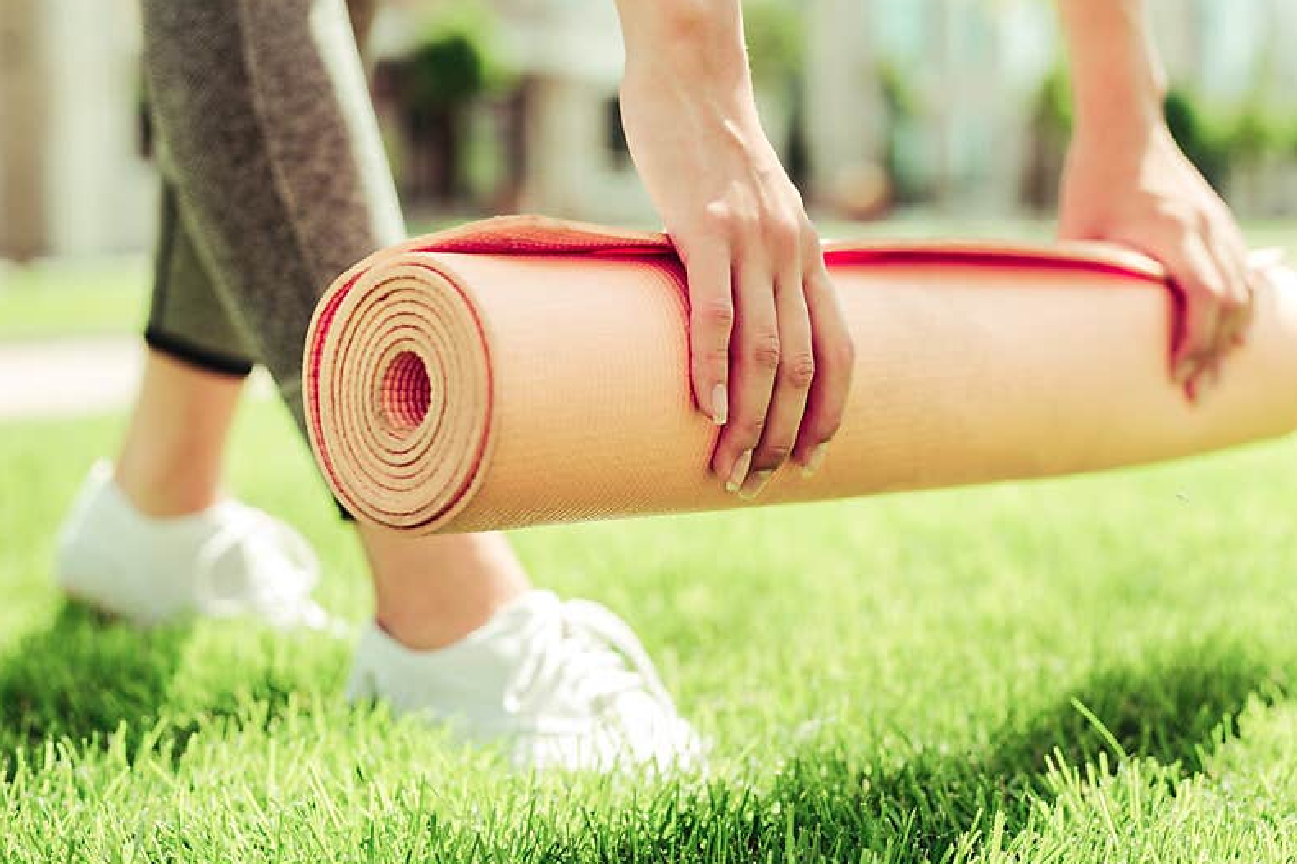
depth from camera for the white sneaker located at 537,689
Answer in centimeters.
around 149.9 centimeters

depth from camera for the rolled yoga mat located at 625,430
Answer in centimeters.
around 122.4 centimeters

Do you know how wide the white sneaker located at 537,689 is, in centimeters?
around 10.6 centimeters

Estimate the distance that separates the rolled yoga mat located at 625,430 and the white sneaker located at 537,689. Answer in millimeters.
around 322 millimeters

